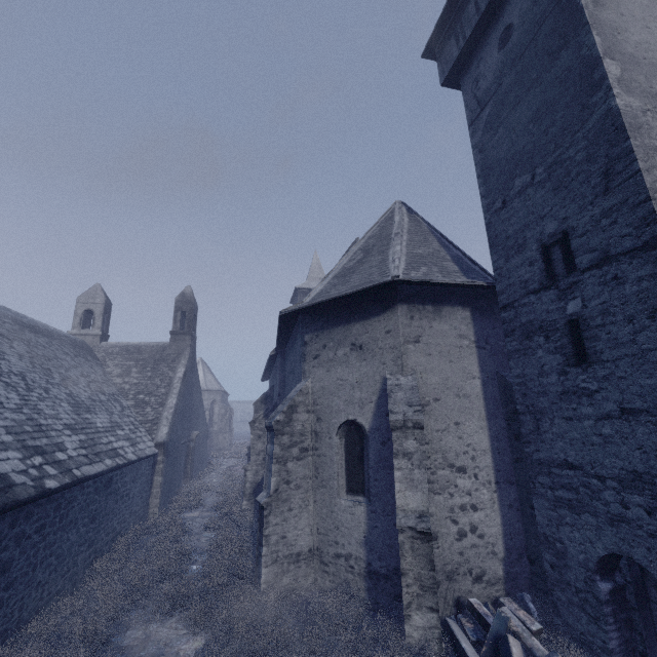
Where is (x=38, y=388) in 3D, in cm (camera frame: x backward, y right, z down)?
(-1028, -908, 188)

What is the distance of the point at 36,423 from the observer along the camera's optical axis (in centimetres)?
855

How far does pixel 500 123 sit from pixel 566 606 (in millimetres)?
10236

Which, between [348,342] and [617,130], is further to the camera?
[348,342]

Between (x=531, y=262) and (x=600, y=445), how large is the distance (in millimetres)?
3669

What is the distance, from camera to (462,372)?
319 inches

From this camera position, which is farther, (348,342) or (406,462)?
(348,342)

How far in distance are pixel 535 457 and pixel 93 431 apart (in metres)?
12.7

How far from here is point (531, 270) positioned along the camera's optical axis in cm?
696

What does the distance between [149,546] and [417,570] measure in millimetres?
9252

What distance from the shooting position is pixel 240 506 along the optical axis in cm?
1520

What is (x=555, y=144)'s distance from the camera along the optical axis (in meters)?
6.45

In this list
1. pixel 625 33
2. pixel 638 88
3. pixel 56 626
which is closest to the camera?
pixel 638 88

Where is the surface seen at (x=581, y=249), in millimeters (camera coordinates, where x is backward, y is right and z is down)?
(-5875, 4526, -1404)

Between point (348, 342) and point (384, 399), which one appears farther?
point (348, 342)

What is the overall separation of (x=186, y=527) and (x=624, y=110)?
1690 cm

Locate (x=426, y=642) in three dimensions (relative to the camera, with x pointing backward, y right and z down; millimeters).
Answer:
(-5523, 1648, 5273)

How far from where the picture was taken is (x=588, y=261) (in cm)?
574

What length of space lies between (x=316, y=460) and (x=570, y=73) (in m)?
10.1

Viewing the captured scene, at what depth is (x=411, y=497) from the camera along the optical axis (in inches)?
247

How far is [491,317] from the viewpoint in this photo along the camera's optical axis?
8.66 meters

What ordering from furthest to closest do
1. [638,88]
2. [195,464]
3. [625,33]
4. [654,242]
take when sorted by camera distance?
[195,464] → [625,33] → [638,88] → [654,242]

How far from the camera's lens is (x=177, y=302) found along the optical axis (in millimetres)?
22078
